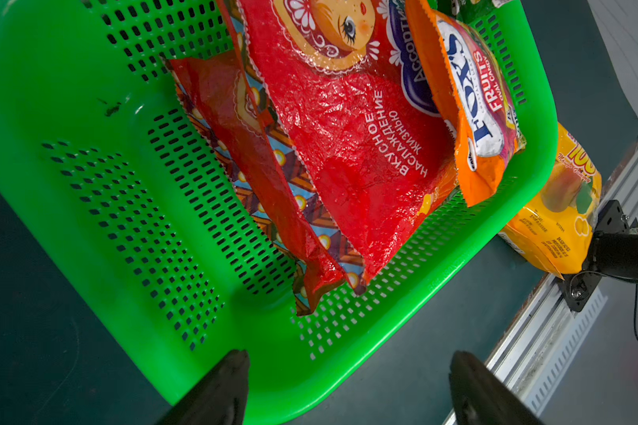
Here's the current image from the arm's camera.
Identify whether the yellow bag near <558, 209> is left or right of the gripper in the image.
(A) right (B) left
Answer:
A
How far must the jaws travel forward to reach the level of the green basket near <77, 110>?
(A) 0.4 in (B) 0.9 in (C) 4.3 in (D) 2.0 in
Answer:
C
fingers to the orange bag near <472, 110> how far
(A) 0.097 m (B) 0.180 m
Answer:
B
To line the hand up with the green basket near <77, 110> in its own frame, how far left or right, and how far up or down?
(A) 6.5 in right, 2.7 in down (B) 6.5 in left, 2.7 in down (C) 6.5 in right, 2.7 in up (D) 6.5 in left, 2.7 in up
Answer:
D
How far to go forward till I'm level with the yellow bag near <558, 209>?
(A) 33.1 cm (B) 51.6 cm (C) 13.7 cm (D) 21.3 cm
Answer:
D
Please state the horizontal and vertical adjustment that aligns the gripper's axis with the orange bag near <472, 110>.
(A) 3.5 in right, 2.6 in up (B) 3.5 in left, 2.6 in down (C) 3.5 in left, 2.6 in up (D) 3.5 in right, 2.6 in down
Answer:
A
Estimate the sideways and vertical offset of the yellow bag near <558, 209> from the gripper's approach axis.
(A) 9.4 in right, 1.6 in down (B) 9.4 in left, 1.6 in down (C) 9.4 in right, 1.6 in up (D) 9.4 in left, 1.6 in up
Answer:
A
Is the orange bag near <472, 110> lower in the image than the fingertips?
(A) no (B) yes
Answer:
A
